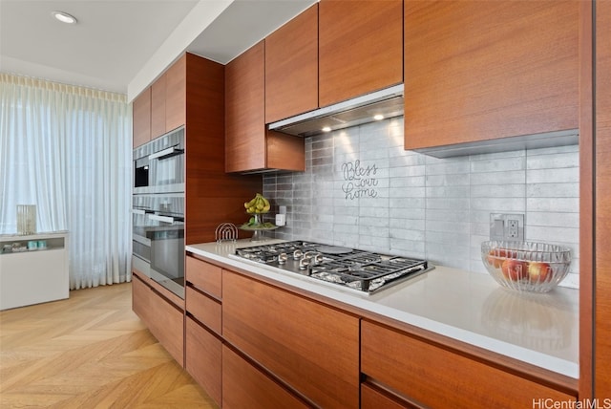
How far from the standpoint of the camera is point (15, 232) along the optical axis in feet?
11.3

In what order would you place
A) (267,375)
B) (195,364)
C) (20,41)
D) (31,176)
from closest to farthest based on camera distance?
(267,375) → (195,364) → (20,41) → (31,176)

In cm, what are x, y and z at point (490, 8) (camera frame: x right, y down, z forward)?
(56, -60, 92)

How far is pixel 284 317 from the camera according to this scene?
1.22 m

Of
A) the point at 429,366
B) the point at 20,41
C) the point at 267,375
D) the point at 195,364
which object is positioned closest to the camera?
the point at 429,366

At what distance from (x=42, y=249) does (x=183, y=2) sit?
329 centimetres

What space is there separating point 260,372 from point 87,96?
4.23m

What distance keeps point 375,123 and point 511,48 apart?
82cm

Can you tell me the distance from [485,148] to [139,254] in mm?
2853

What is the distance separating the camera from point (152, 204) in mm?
2598

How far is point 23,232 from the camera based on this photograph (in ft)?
11.2

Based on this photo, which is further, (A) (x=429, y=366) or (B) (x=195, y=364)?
(B) (x=195, y=364)

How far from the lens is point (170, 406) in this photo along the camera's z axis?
178 cm

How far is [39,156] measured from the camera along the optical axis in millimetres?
3600

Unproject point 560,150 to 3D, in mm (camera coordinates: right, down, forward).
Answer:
(908, -192, 1082)

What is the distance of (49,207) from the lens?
3.67 meters

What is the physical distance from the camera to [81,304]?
3.46 meters

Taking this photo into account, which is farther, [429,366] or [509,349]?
[429,366]

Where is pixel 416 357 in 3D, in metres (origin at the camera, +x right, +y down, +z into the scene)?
(0.29, 0.40, 0.80)

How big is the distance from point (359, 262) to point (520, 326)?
27.8 inches

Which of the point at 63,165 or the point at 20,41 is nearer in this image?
the point at 20,41

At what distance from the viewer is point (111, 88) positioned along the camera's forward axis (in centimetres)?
395

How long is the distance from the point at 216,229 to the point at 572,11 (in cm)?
201
